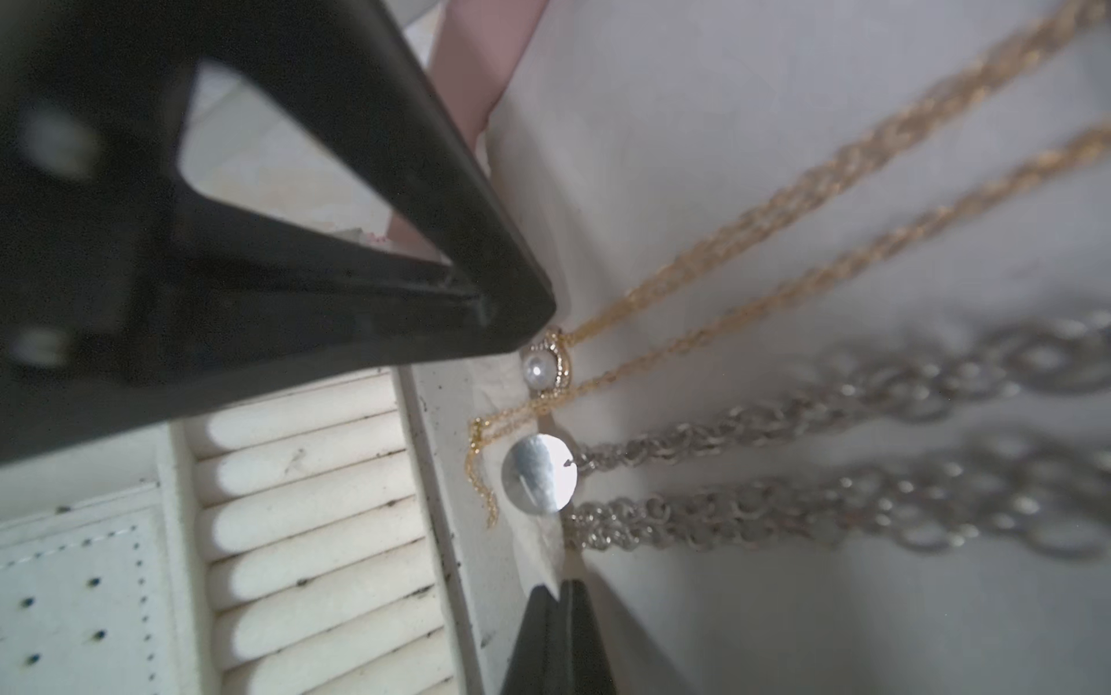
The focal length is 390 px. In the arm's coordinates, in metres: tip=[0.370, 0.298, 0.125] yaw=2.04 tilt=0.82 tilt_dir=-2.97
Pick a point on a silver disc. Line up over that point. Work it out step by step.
Silver disc: at (539, 475)
Going straight down, the gripper lands at: (528, 575)
Offset right in the picture ≈ -0.006 m (as if seen from straight overhead; perspective puts the point's pixel right of the landing spot)
Offset up in the picture ≈ 0.026 m
Picture right, in the arm's axes = (cos(yaw), sin(yaw)) = (cos(2.04), sin(2.04)) = (-0.452, 0.892)
Picture up, in the arm's axes = (-sin(yaw), cos(yaw)) = (-0.892, -0.452)
Move = offset right × picture right + offset up × picture up = -0.006 × (-0.452, 0.892) + 0.026 × (-0.892, -0.452) = (-0.020, -0.017) m
Goal = tip + move = (0.370, 0.298) + (-0.020, -0.017) = (0.350, 0.281) m
Distance to move = √((-0.020)² + (-0.017)²) = 0.026 m
Lined up before moving (within 0.02 m)? 0.026 ≥ 0.02, so no
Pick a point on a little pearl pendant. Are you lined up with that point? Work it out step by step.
Little pearl pendant: at (547, 366)
Going straight down, the gripper lands at: (528, 575)
Offset right in the picture ≈ -0.006 m (as if seen from straight overhead; perspective puts the point's pixel right of the landing spot)
Offset up in the picture ≈ 0.049 m
Picture right, in the arm's axes = (cos(yaw), sin(yaw)) = (cos(2.04), sin(2.04)) = (-0.452, 0.892)
Picture up, in the arm's axes = (-sin(yaw), cos(yaw)) = (-0.892, -0.452)
Move = offset right × picture right + offset up × picture up = -0.006 × (-0.452, 0.892) + 0.049 × (-0.892, -0.452) = (-0.041, -0.028) m
Goal = tip + move = (0.370, 0.298) + (-0.041, -0.028) = (0.329, 0.270) m
Distance to move = √((-0.041)² + (-0.028)²) = 0.050 m
Lined up (within 0.02 m)? 0.050 ≥ 0.02, so no
